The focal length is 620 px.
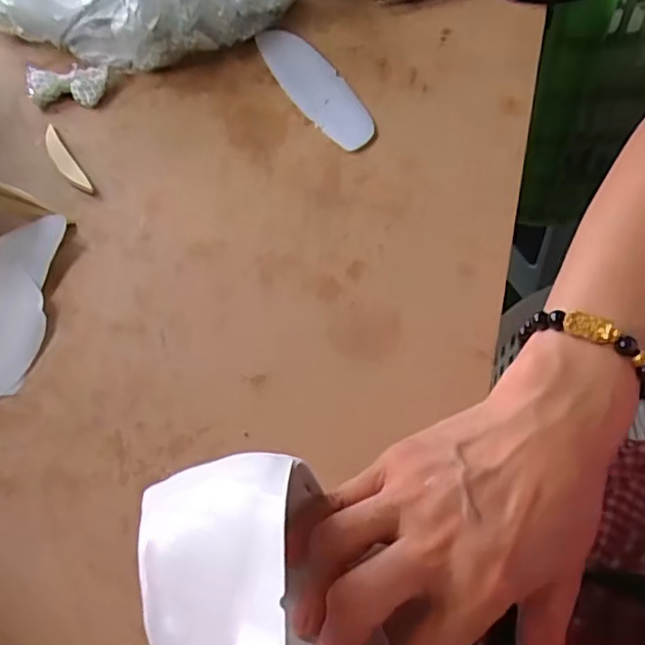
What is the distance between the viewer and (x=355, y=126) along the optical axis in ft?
1.37

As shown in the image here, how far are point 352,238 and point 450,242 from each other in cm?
5.6

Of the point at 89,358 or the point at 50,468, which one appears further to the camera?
the point at 89,358

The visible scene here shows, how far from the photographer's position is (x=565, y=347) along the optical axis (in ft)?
0.84

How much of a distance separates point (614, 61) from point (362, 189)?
0.37 meters

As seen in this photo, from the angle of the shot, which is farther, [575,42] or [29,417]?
[575,42]

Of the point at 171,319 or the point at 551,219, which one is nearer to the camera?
the point at 171,319

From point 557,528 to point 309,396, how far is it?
0.12 metres

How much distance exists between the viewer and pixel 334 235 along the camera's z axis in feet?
1.20

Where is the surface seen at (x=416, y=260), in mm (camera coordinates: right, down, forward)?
(53, -35, 351)

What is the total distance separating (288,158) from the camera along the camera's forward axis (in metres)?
0.40

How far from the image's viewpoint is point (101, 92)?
1.476ft

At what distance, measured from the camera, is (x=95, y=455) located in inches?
11.65

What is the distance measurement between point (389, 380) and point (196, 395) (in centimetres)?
9.7

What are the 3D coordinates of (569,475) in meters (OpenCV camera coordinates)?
(0.096, 0.060, 0.241)

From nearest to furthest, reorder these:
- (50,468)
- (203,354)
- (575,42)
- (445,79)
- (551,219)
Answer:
(50,468)
(203,354)
(445,79)
(575,42)
(551,219)

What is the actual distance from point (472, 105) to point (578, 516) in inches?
11.32

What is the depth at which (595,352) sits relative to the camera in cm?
25.5

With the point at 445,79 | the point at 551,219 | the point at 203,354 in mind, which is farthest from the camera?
the point at 551,219

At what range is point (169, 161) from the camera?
1.340 ft

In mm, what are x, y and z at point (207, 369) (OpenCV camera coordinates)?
(-59, 24, 320)

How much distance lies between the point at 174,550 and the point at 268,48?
38.9 cm

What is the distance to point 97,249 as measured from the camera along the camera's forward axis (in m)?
0.37
